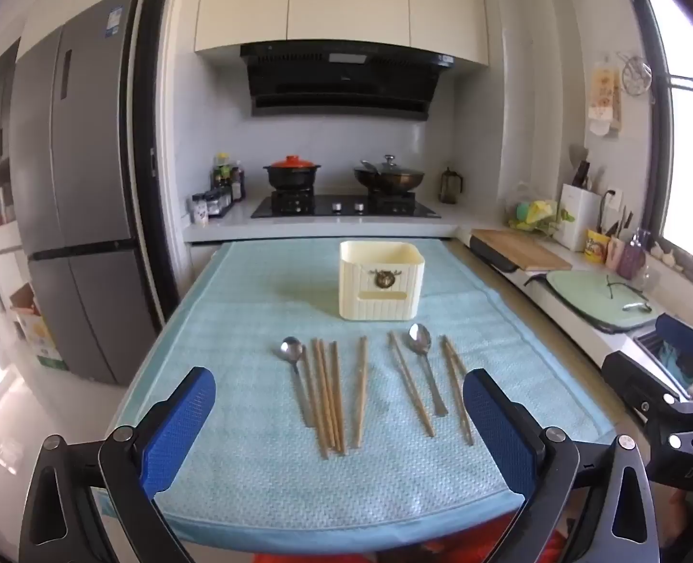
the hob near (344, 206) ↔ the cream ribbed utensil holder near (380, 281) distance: 749 mm
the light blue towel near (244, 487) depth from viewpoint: 263 mm
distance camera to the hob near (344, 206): 1223 mm
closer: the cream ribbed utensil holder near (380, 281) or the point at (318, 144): the cream ribbed utensil holder near (380, 281)
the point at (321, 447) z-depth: 327 mm
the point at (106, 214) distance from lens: 807 mm
